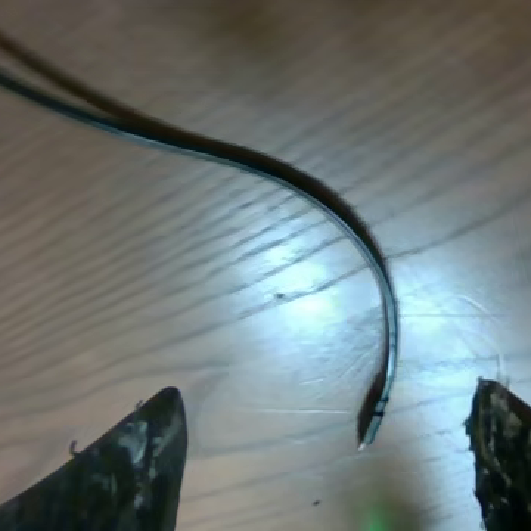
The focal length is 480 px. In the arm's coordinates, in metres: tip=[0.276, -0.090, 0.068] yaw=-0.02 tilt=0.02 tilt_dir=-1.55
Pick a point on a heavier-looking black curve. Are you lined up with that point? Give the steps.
Heavier-looking black curve: pixel (134, 126)
Going straight down, the gripper lands at: (319, 260)
Gap right in the image ≈ -0.057 m
Gap up in the image ≈ 0.047 m
Image right, in the arm's axes = (cos(yaw), sin(yaw)) = (cos(-0.02), sin(-0.02)) = (1.000, -0.020)
Image up, in the arm's axes = (-sin(yaw), cos(yaw)) = (0.020, 1.000)
Move = gap right * image right + gap up * image up = -0.057 * (1.000, -0.020) + 0.047 * (0.020, 1.000) = (-0.056, 0.048) m
Target = tip + move = (0.276, -0.090) + (-0.056, 0.048) = (0.220, -0.042) m
Length of the move = sqrt((-0.056)^2 + 0.048^2) = 0.074 m
Lined up (within 0.02 m)? 0.074 >= 0.02, so no
